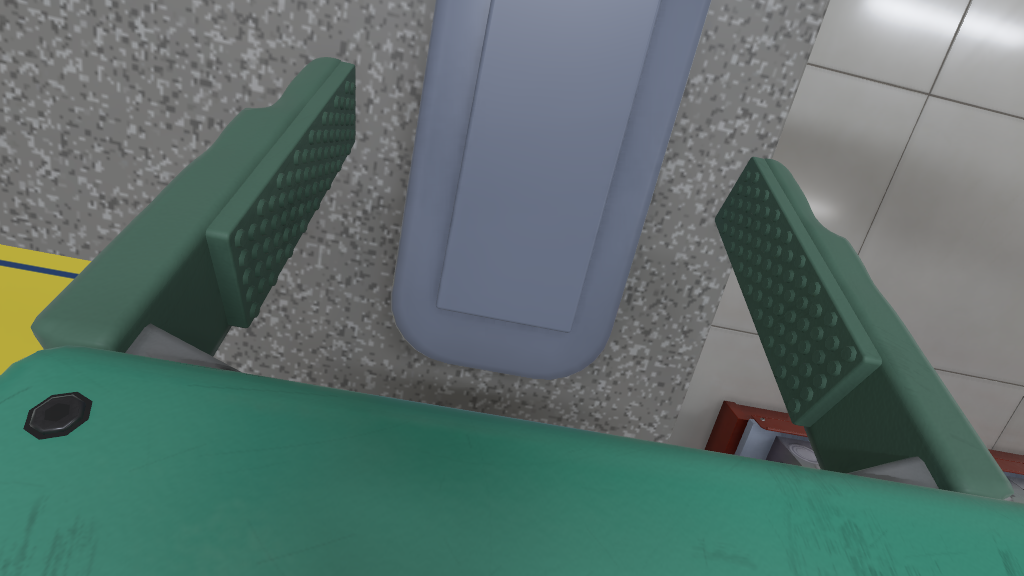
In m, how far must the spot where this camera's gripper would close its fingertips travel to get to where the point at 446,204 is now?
0.048

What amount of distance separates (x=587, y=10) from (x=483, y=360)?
0.121 meters

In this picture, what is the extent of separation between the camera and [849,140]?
1.133 metres

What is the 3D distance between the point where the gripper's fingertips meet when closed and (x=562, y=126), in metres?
0.028

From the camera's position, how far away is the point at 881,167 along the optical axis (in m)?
1.154

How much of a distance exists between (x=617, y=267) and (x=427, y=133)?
3.11 inches

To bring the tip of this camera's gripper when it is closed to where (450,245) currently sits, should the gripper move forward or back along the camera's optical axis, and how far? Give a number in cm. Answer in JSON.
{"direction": "forward", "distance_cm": 3.5}

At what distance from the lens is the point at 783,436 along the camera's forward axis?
4.048 feet

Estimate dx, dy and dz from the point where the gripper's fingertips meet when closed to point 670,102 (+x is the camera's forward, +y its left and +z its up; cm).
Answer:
(2.5, -4.0, 2.2)

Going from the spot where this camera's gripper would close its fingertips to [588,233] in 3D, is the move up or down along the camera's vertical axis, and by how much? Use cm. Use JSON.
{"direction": "down", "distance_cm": 1.9}

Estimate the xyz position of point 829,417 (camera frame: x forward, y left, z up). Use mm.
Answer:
(98, -60, -25)

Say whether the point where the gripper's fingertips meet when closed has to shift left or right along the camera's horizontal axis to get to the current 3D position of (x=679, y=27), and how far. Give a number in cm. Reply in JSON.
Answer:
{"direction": "right", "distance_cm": 4.1}

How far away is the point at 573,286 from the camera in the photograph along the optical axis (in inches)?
7.17

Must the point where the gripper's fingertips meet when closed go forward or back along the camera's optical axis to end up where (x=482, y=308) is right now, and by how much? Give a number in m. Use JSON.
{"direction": "forward", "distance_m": 0.043}

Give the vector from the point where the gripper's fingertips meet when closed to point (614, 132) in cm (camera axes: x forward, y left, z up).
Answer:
(2.5, -2.2, 1.2)

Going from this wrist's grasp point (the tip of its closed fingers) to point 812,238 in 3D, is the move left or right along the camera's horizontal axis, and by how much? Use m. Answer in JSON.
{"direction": "right", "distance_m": 0.055}

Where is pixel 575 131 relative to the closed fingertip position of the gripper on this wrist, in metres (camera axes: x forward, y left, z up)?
(0.024, -0.010, 0.012)

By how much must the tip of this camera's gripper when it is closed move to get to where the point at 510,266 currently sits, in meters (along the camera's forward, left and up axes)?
(0.038, 0.011, -0.030)

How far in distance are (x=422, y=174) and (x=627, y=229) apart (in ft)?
0.236

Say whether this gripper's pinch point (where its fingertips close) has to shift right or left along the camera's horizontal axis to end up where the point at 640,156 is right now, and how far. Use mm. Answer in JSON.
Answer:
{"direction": "right", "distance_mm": 32}
